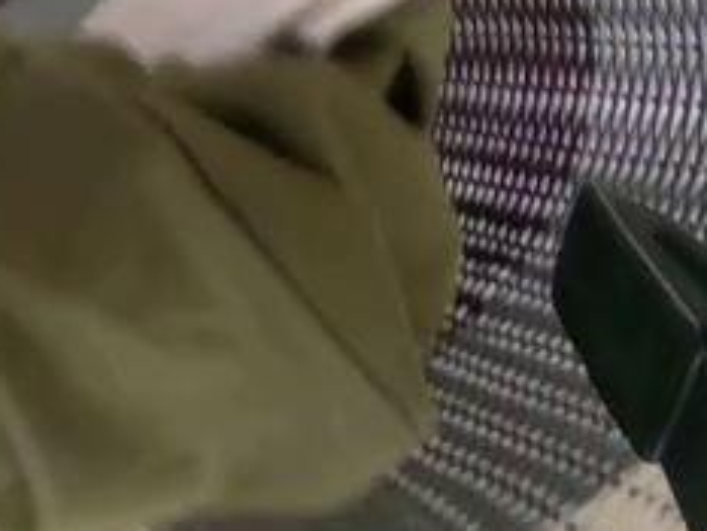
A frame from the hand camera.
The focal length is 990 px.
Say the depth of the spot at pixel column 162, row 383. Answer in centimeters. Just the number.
14.1
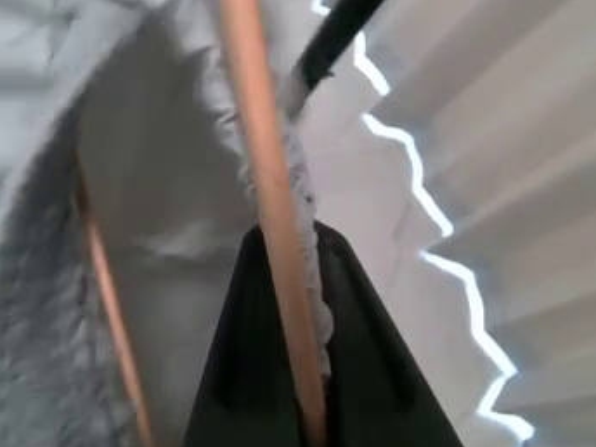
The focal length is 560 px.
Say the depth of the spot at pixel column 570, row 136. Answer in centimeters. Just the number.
120.6
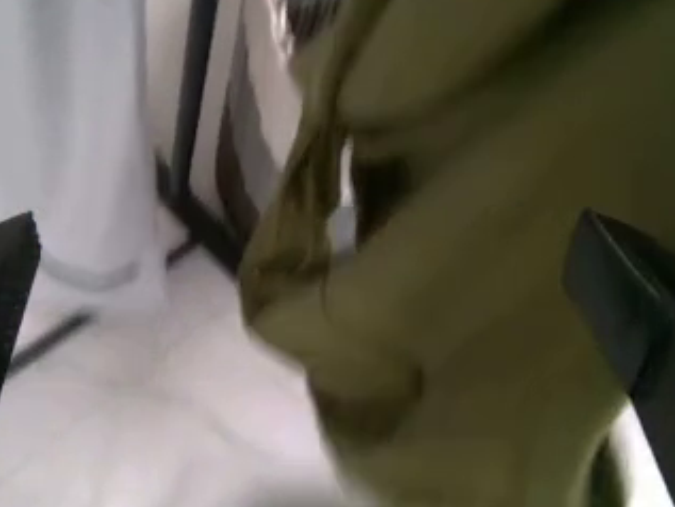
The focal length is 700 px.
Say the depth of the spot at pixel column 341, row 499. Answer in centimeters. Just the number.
79.1
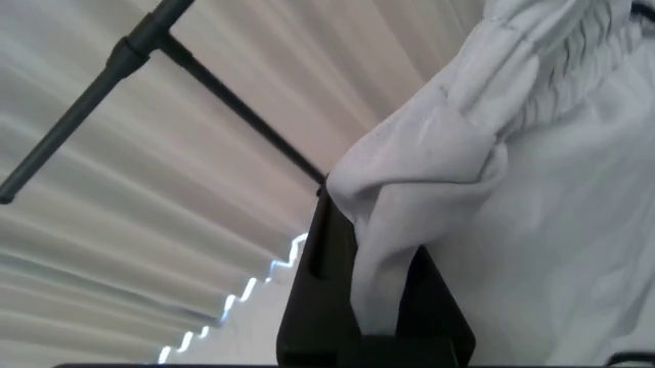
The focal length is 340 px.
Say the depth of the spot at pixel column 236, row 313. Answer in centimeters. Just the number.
170.5
